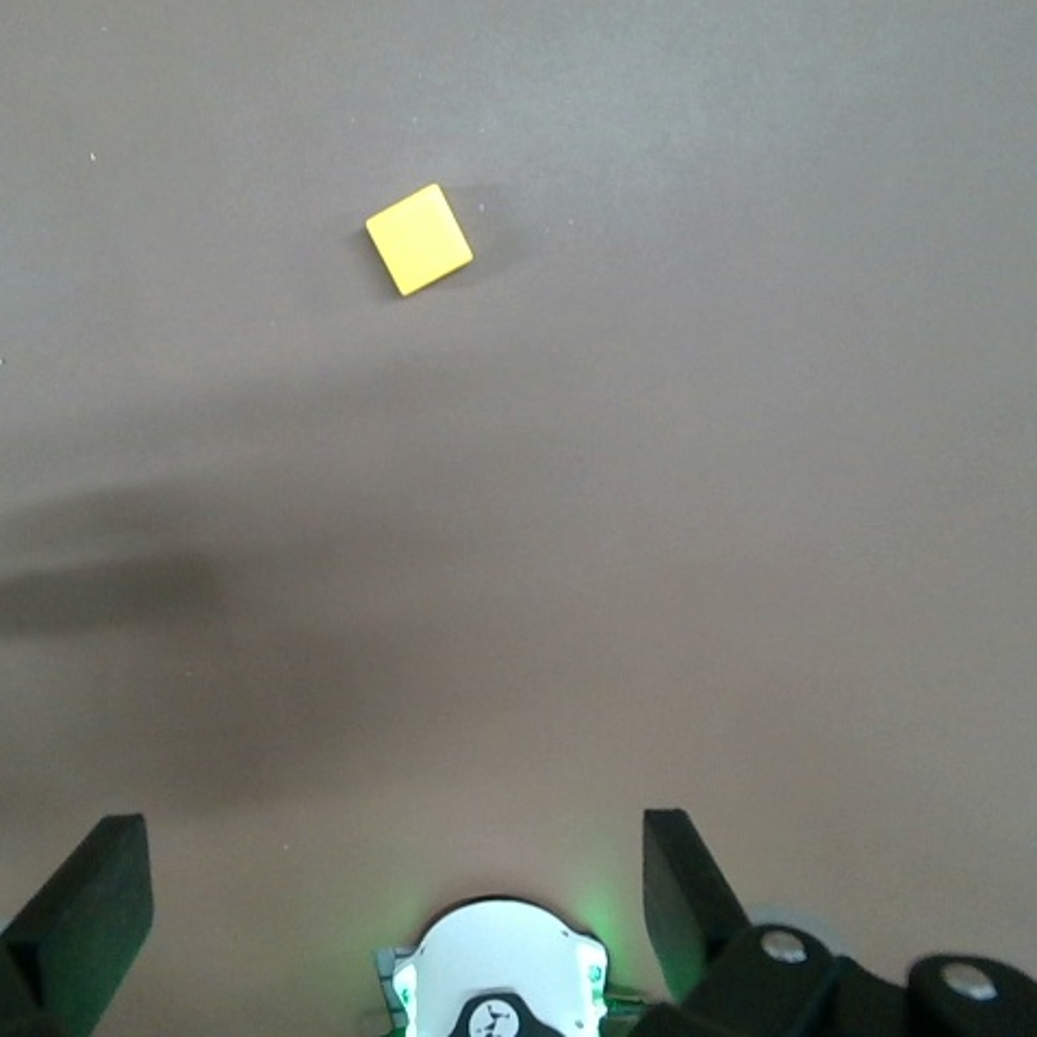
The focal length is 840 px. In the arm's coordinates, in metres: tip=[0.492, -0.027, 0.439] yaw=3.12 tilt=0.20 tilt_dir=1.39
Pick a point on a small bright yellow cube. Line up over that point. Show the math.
Small bright yellow cube: at (419, 239)
Spot straight below the gripper: (449, 408)
Offset right in the image ≈ -0.016 m
Offset up in the image ≈ 0.113 m
Image right, in the arm's axes = (cos(yaw), sin(yaw)) = (cos(3.12), sin(3.12)) = (-1.000, 0.022)
Image up, in the arm's axes = (-sin(yaw), cos(yaw)) = (-0.022, -1.000)
Move = offset right × image right + offset up × image up = -0.016 × (-1.000, 0.022) + 0.113 × (-0.022, -1.000) = (0.014, -0.113) m
Goal = tip + move = (0.492, -0.027) + (0.014, -0.113) = (0.506, -0.140) m
Distance to move = √(0.014² + (-0.113)²) = 0.114 m
Already lined up (within 0.02 m)? 0.114 ≥ 0.02, so no
